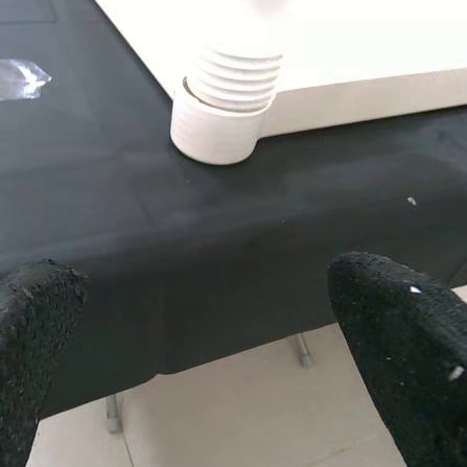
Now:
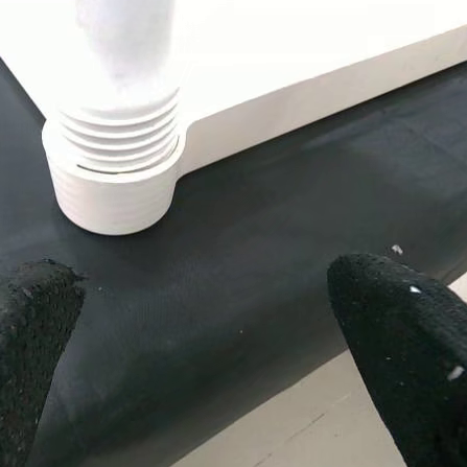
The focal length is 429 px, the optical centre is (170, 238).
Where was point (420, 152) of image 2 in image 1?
[450, 150]
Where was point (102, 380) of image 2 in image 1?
[194, 242]
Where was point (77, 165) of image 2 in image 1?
[197, 98]
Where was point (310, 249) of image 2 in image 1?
[352, 195]
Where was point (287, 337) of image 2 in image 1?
[327, 254]
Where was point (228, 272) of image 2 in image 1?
[288, 198]
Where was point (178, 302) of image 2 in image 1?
[250, 208]
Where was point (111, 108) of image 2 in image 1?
[233, 53]
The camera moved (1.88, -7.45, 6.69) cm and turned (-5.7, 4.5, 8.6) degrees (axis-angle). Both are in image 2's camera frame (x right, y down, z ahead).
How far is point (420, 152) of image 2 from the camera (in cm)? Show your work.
Same point in image 1: (450, 150)
Lens distortion: small
With the camera's turn undone = (450, 150) rotated by (5.7, -4.5, -8.6) degrees = (393, 71)
Disparity in y = 71 - 152 = -81 px
Pixels from centre = 71 - 238 = -167 px
Depth = (focal length · move down - pixels from centre · move ahead) / disparity = (429 · (-7.45) - (-167) · 6.69) / (-81) = (-3196.05 - (-1117.23)) / (-81) = -2078.82 / (-81) = 25.7 cm
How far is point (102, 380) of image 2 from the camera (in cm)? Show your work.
Same point in image 1: (194, 242)
Lens distortion: small
With the camera's turn undone = (194, 242) rotated by (5.7, -4.5, -8.6) degrees = (158, 198)
Disparity in y = 198 - 380 = -182 px
Pixels from centre = 198 - 238 = -40 px
Depth = (focal length · move down - pixels from centre · move ahead) / disparity = (429 · (-7.45) - (-40) · 6.69) / (-182) = (-3196.05 - (-267.6)) / (-182) = -2928.45 / (-182) = 16.1 cm
